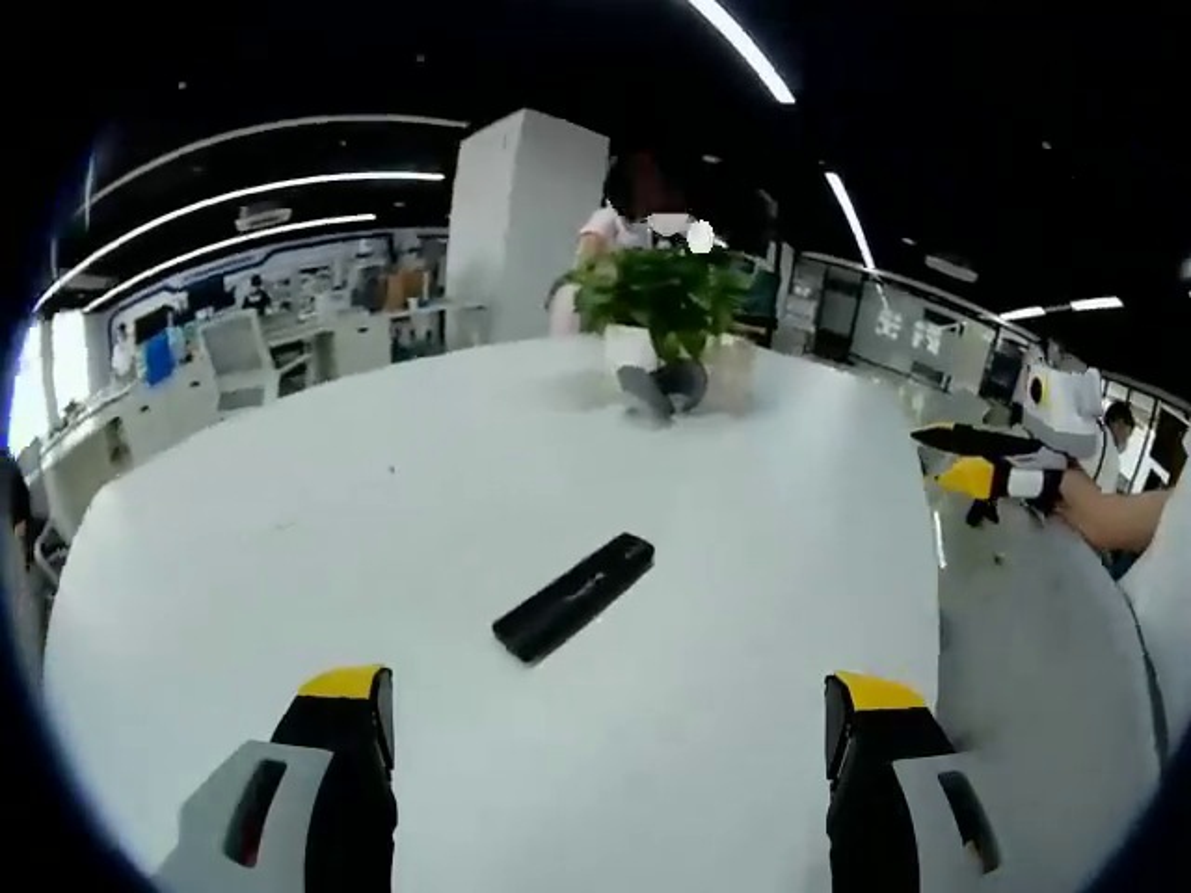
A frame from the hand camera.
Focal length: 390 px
[INFO] nearest to cam (the white table @ (373, 503)|the white pillar @ (521, 214)): white table
[INFO] greater camera distance (the potted green plant @ (661, 298), the slim black remote control @ (572, 598)): potted green plant
[INFO] grip width for the slim black remote control @ (572, 598) (centimeters): 4.0
[INFO] the white table @ (373, 503) to the slim black remote control @ (572, 598) straight line (centimeters): 25.3
